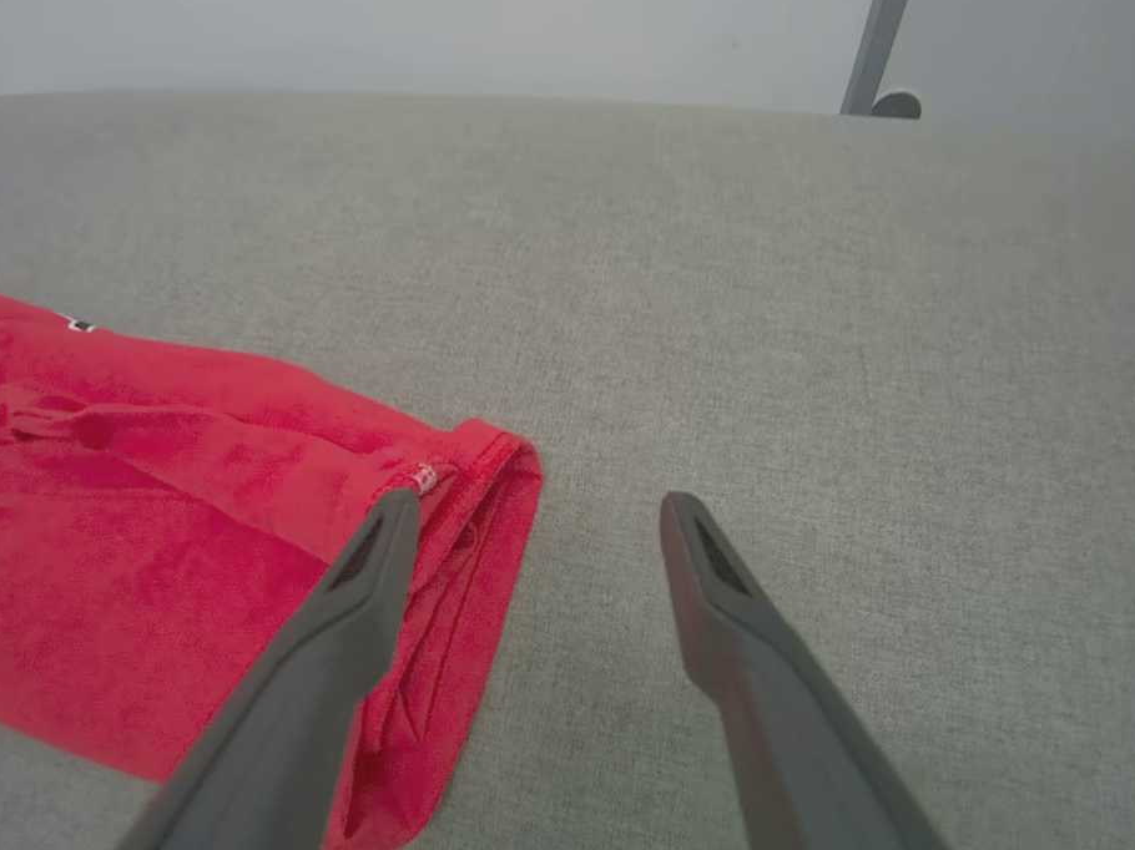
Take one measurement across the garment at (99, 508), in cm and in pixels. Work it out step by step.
Physical size ≈ 13.6 cm
Edges: (32, 734), (150, 342)
Size in the image = sqrt((150 - 32)^2 + (734 - 342)^2) = 409 px
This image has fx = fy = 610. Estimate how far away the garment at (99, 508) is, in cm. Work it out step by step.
Distance = focal length * physical size / size in the image = 610 * 13.6 / 409 = 20.3 cm
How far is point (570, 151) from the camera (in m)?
0.339
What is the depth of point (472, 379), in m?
0.240
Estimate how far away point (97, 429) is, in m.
0.220
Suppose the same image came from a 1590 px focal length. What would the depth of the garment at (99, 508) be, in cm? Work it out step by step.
Distance = focal length * physical size / size in the image = 1590 * 13.6 / 409 = 52.9 cm
